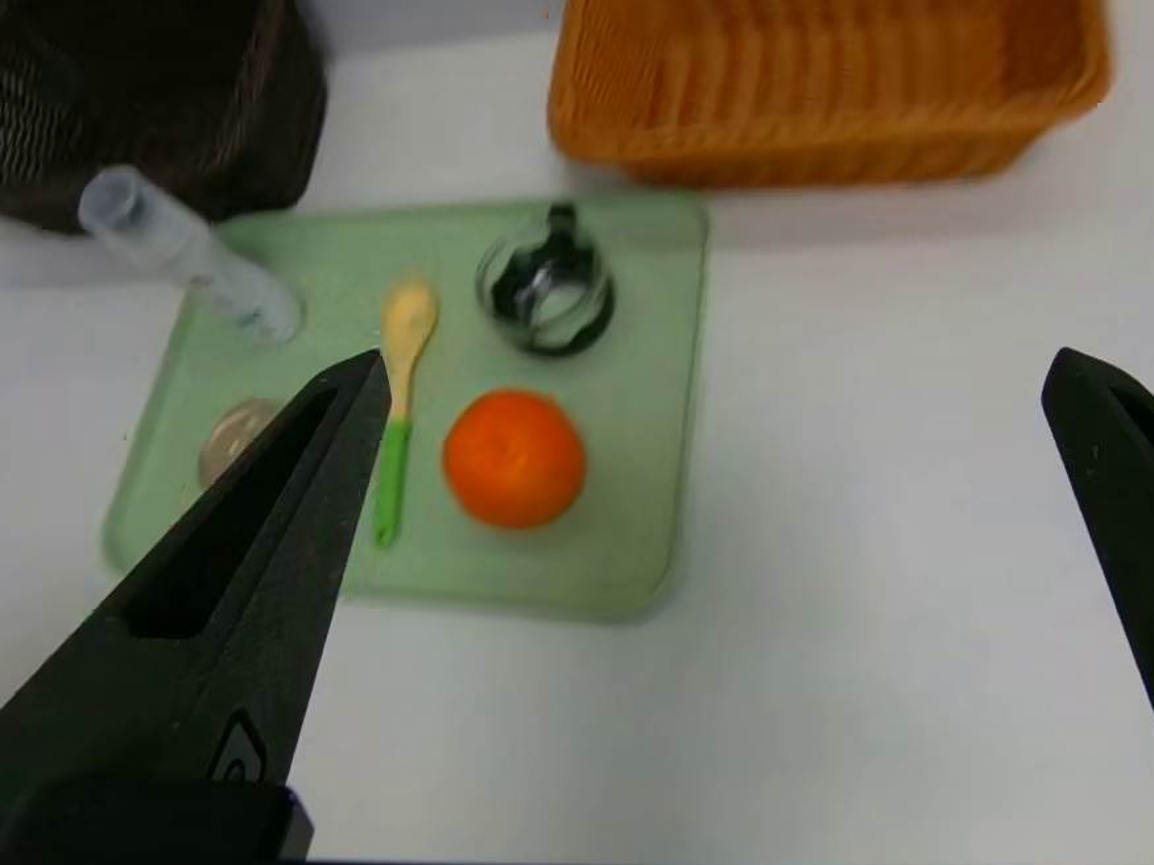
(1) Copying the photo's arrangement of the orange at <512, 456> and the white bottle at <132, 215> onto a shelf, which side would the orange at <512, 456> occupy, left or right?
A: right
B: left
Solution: A
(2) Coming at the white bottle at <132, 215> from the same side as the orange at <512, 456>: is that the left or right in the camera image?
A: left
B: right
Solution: B
